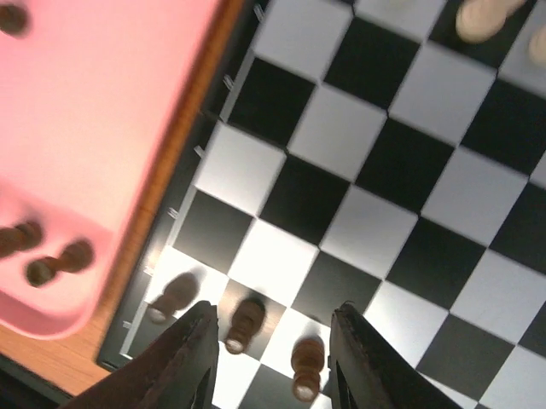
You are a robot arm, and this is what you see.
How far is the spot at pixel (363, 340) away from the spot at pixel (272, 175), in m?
My estimate is 0.092 m.

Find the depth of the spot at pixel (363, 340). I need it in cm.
I'd say 7.0 cm.

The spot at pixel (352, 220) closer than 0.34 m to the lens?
yep

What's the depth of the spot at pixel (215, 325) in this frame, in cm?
Looks like 9.3 cm.

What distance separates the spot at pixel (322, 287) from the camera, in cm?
The depth is 15.2 cm.

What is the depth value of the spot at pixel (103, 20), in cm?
It's roughly 16.5 cm from the lens.

